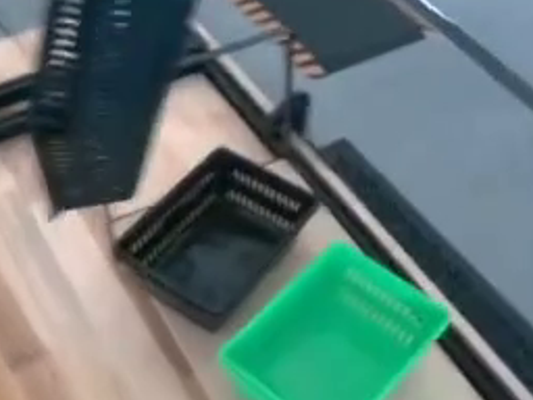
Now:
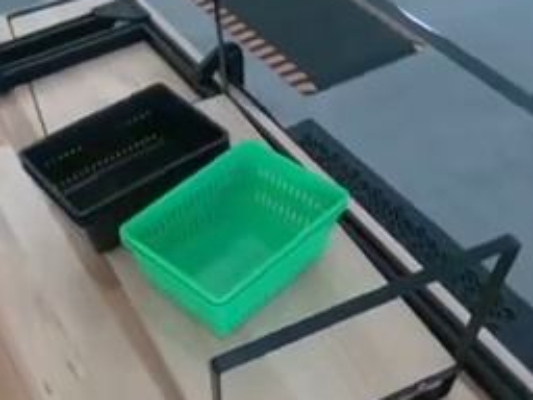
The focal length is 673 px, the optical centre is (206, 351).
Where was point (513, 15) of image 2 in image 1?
[523, 5]
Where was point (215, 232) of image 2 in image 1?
[305, 330]
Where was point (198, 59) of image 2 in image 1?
[267, 108]
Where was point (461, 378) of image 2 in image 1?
out of view
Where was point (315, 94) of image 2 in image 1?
[322, 78]
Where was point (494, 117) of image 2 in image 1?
[502, 116]
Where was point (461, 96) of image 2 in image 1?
[469, 91]
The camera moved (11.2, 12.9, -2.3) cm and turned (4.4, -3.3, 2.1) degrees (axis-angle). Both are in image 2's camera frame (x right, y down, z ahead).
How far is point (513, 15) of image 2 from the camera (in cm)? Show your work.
In image 1: (523, 5)
Lens distortion: small
Without the rotation = (523, 5) rotated by (-4.4, 3.3, -2.1) degrees = (547, 48)
Disparity in x = 547 - 513 = 34 px
Pixels from centre = 547 - 206 = 341 px
Depth = (focal length × move right - pixels from centre × move ahead) / disparity = (673 × 11.2 - 341 × (-2.3)) / 34 = (7537.6 - (-784.3)) / 34 = 8321.9 / 34 = 244.8 cm
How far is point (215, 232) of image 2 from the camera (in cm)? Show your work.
In image 1: (305, 330)
Lens distortion: small
Without the rotation = (305, 330) rotated by (-4.4, 3.3, -2.1) degrees = (345, 377)
Disparity in y = 377 - 232 = 145 px
Pixels from centre = 377 - 351 = 26 px
Depth = (focal length × move down - pixels from centre × move ahead) / disparity = (673 × 12.9 - 26 × (-2.3)) / 145 = (8681.7 - (-59.8)) / 145 = 8741.5 / 145 = 60.3 cm
